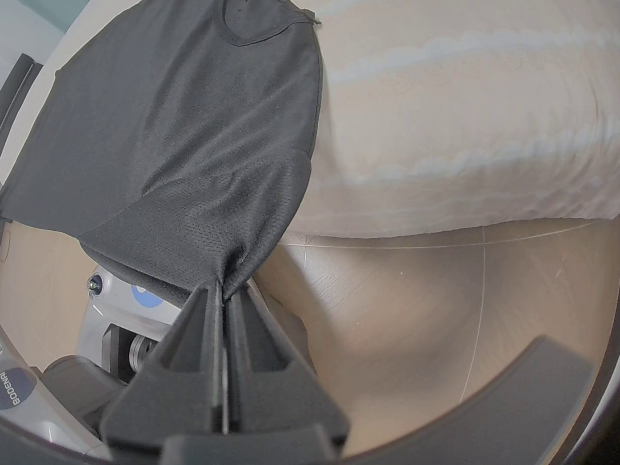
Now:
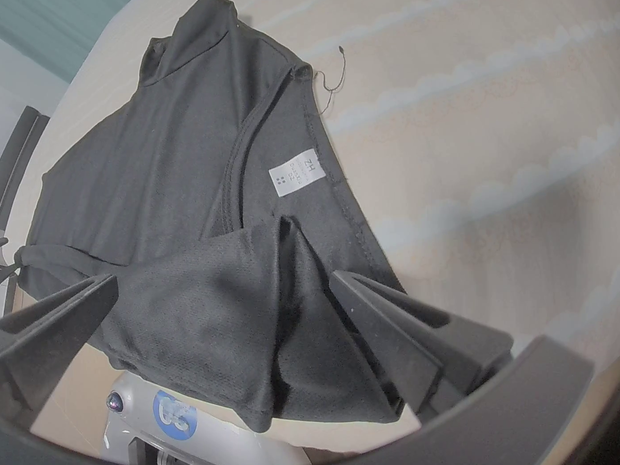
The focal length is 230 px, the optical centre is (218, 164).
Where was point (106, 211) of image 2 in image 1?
[118, 67]
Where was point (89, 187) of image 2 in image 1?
[101, 64]
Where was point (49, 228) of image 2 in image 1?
[56, 113]
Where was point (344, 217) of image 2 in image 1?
[279, 12]
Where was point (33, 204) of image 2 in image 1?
[35, 114]
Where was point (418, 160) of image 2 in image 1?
out of view
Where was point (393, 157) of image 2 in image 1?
out of view
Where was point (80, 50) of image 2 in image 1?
out of view
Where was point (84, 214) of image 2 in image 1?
[95, 81]
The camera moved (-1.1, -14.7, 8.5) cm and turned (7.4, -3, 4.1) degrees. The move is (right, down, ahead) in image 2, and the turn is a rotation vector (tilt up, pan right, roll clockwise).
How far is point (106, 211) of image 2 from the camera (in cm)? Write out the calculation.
In image 1: (118, 67)
Lens distortion: too large to triangulate
Depth by eye ≈ 24.8 cm
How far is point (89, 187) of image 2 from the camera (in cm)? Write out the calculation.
In image 1: (101, 64)
Lens distortion: too large to triangulate
Depth by eye ≈ 30.4 cm
